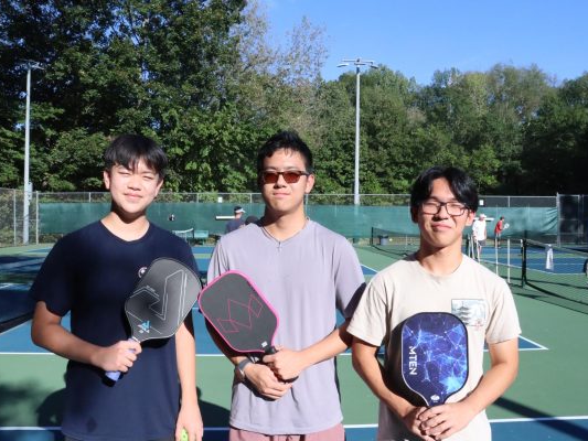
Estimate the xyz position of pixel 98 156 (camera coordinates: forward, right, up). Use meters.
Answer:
(32.11, -10.65, 3.52)

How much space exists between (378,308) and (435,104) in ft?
209

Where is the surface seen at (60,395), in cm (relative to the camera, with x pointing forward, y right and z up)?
(570, -226, -169)

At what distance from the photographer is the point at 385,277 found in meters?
2.43

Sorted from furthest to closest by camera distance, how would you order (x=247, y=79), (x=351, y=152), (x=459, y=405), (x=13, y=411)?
(x=351, y=152) > (x=247, y=79) > (x=13, y=411) > (x=459, y=405)

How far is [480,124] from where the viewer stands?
163 ft

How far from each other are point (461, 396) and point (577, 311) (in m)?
9.86

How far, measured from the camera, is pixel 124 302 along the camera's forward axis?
2.33 m

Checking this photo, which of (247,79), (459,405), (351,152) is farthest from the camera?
(351,152)

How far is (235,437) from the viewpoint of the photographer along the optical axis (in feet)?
8.11

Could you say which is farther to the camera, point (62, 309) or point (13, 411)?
point (13, 411)

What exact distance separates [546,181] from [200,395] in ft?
138

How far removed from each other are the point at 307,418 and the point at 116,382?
782mm

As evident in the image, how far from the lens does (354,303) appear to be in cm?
254

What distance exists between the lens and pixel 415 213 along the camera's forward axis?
8.40 feet

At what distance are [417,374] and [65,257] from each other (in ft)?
4.74

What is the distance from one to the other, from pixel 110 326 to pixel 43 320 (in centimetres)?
27

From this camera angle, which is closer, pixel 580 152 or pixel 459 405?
pixel 459 405

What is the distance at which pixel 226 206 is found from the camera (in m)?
27.3

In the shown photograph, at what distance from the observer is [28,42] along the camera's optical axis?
106ft

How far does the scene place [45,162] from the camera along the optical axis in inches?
1262

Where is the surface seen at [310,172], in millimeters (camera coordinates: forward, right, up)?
(2708, 76, 220)

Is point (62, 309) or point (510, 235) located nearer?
point (62, 309)
